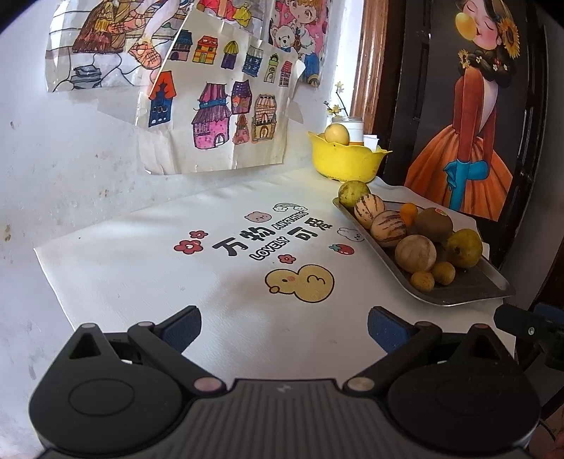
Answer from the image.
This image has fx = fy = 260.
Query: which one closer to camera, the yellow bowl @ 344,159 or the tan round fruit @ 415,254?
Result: The tan round fruit.
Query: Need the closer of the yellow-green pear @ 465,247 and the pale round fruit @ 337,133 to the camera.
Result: The yellow-green pear is closer.
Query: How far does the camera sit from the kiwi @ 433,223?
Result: 0.353m or so.
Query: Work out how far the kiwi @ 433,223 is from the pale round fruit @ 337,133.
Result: Best guess: 0.293m.
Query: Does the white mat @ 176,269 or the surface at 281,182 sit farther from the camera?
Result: The surface at 281,182, it's more distant.
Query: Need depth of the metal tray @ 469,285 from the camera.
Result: The metal tray @ 469,285 sits about 0.268m away.
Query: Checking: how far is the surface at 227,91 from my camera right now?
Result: Somewhere near 0.377m.
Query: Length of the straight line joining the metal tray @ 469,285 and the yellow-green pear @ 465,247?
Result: I get 0.049m.
